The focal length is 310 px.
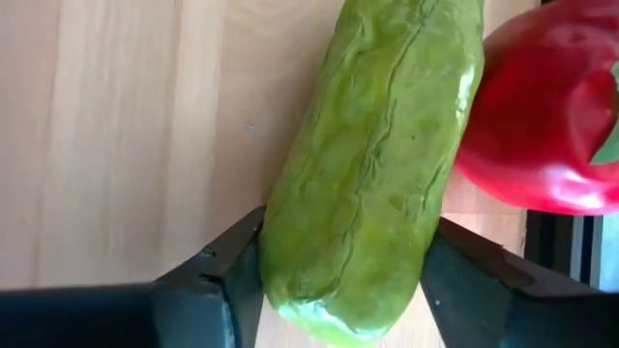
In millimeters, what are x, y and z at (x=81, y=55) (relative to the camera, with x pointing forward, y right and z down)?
(92, -67, -35)

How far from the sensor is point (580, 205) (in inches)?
3.63

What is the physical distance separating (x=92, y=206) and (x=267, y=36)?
0.078 m

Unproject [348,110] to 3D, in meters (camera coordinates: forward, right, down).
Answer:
(0.081, 0.010, -0.016)

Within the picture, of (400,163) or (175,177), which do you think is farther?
(175,177)

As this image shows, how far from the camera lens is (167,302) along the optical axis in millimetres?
41

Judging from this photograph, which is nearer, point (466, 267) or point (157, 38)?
point (466, 267)

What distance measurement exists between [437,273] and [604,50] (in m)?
0.069

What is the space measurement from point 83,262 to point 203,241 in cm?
3.4

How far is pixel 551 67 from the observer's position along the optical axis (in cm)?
8.2

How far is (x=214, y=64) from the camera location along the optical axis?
103 millimetres

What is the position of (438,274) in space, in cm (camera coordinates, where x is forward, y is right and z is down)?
(8.5, 3.5, 2.7)

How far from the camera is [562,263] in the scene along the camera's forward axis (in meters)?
0.138

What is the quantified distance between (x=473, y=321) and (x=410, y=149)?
1.67 inches

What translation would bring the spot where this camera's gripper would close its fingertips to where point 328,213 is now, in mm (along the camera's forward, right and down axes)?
(-30, -6, -9)

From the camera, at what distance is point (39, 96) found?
0.291ft

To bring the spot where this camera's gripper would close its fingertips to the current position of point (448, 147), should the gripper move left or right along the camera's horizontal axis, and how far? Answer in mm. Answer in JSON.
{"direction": "right", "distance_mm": 26}

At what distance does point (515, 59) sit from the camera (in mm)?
87

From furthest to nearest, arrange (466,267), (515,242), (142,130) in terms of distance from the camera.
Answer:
(515,242) → (142,130) → (466,267)

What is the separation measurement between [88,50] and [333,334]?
0.106m

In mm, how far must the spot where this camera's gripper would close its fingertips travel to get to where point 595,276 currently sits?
126

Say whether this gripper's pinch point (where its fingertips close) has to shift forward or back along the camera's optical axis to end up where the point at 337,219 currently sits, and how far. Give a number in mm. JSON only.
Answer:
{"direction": "back", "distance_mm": 31}

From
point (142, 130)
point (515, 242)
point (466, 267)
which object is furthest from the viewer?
point (515, 242)

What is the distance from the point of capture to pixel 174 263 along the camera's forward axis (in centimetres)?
10.0

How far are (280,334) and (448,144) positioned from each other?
0.085 metres

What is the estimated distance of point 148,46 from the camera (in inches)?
3.82
